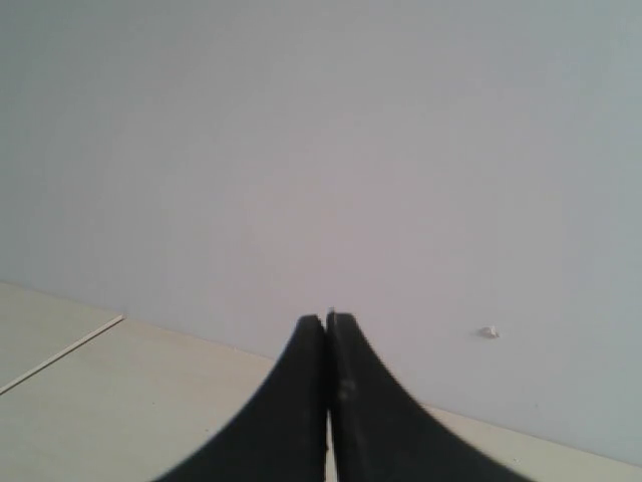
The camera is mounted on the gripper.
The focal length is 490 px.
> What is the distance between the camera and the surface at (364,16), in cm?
57.8 centimeters
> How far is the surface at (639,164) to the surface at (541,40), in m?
0.174 meters
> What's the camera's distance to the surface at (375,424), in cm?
7.2 centimeters
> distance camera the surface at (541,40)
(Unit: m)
0.542 meters
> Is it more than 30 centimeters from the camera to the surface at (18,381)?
yes
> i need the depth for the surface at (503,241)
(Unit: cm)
60.8 centimeters
